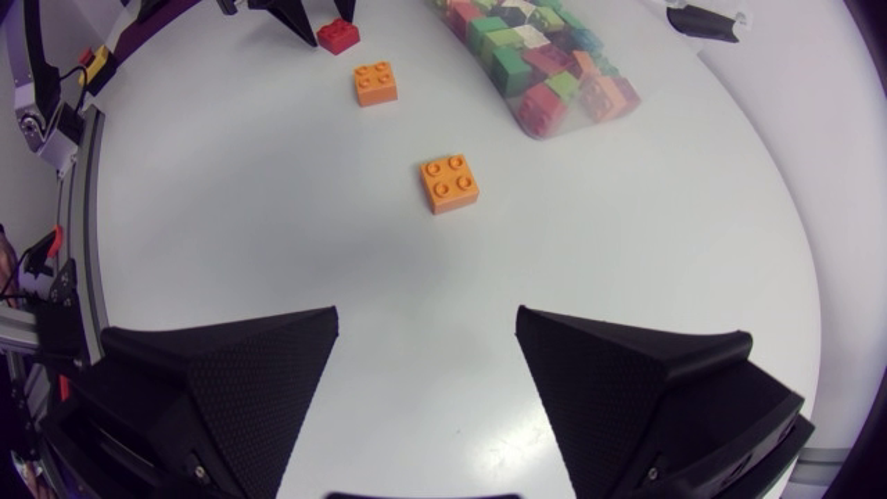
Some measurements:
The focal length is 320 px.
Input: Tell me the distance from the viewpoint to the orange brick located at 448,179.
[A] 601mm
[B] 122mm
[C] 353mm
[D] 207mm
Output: [D] 207mm
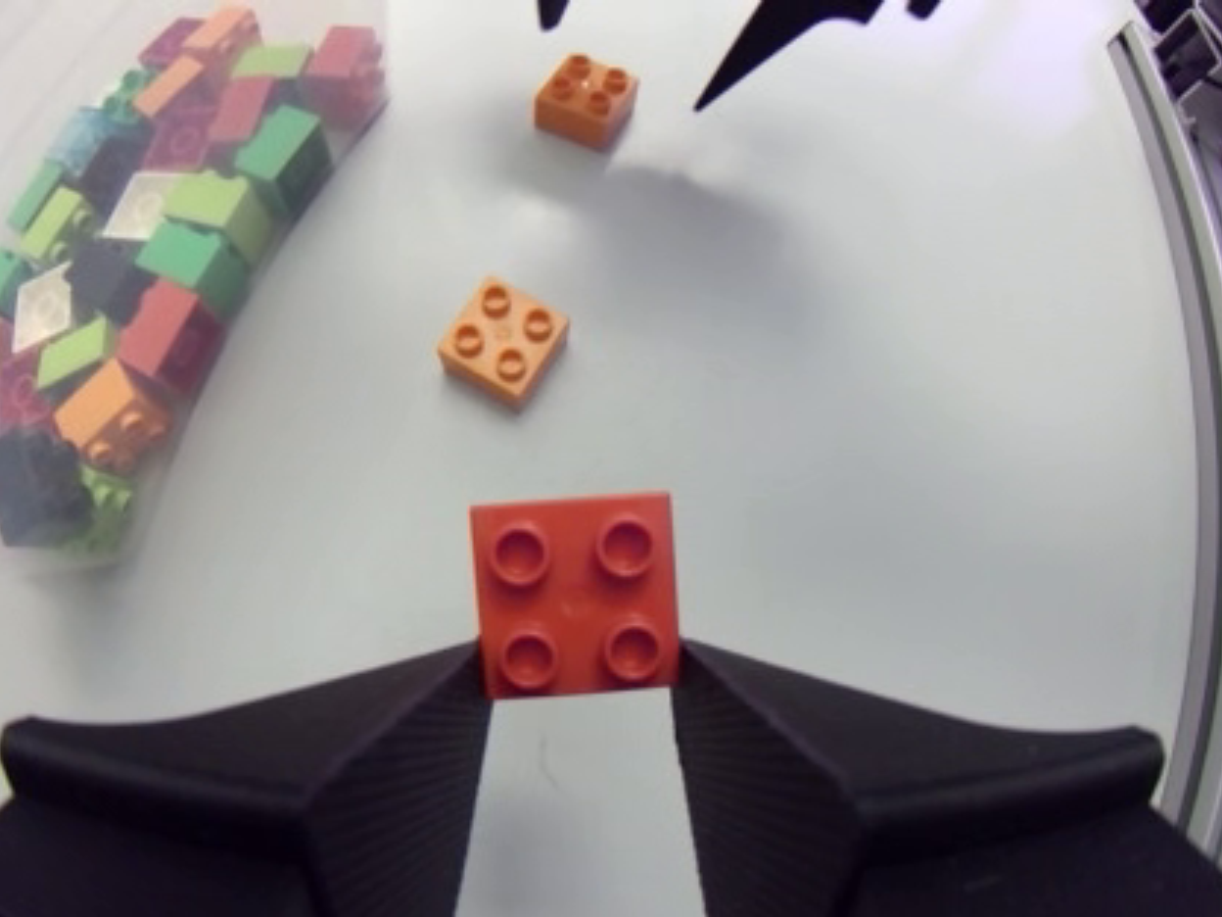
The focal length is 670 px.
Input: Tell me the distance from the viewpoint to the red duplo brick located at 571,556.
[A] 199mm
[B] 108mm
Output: [B] 108mm
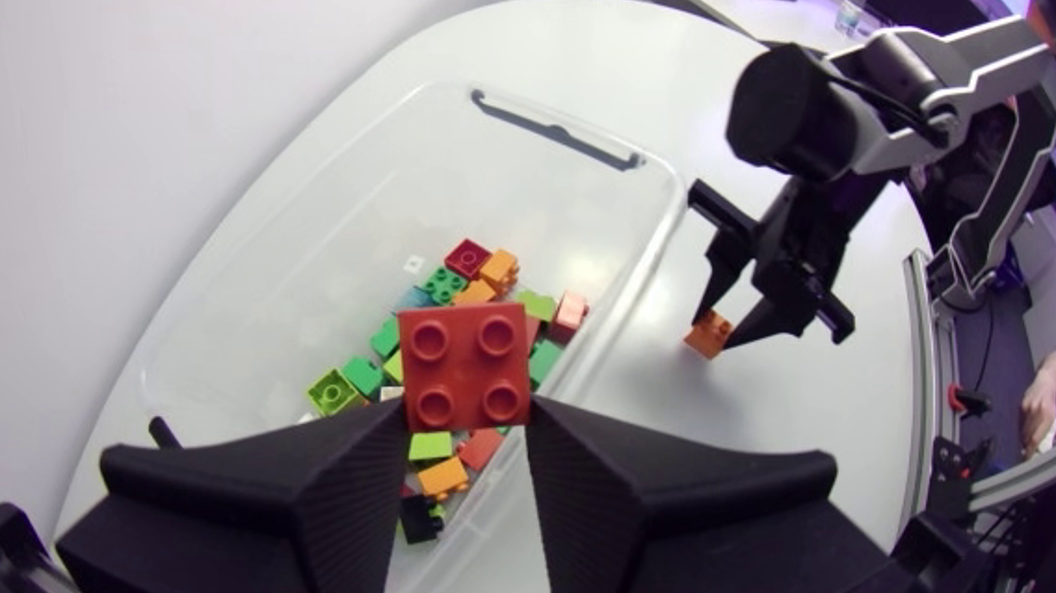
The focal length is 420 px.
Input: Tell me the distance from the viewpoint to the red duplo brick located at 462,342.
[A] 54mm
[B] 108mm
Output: [B] 108mm
